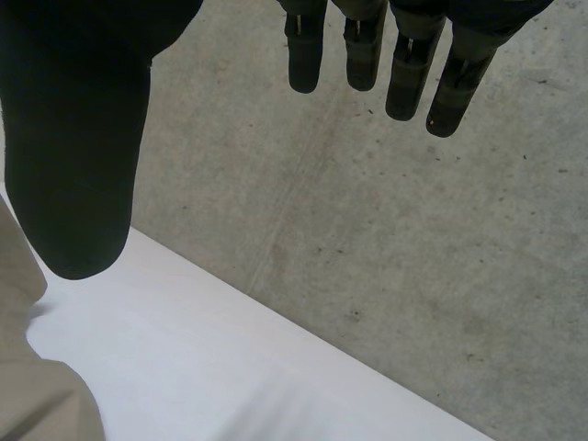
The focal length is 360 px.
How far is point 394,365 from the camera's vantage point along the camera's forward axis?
65.2 centimetres

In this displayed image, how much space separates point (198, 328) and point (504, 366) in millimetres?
510

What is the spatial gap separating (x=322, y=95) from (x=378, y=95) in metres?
0.103

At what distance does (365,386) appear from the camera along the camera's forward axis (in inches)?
23.88

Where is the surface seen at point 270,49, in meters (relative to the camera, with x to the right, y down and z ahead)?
(-0.040, -0.337, 0.722)

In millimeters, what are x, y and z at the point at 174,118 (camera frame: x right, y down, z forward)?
(-257, -219, 796)

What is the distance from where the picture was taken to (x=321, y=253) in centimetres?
69.3

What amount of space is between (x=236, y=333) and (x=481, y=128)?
0.536 m

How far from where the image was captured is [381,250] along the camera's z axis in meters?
0.658

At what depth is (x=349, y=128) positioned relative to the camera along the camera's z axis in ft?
2.212

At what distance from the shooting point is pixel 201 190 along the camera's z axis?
30.56 inches

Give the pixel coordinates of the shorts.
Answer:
(37, 396)

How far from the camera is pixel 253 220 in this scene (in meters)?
0.738

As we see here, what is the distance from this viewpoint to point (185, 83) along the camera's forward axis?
786 mm

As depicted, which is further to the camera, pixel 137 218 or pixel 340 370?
pixel 137 218

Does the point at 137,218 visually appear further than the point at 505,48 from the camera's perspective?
Yes

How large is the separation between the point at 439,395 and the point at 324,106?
56.2 centimetres
